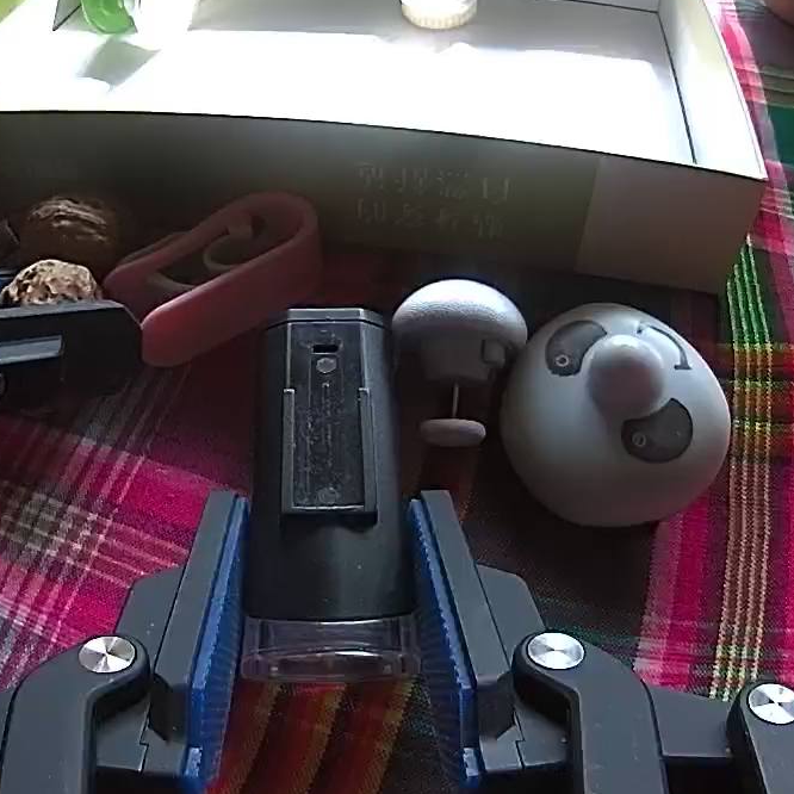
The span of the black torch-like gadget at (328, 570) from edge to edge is 0.9 inches.
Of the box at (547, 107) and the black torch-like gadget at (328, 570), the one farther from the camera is the box.
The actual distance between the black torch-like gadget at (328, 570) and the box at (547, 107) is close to 6.1 inches.
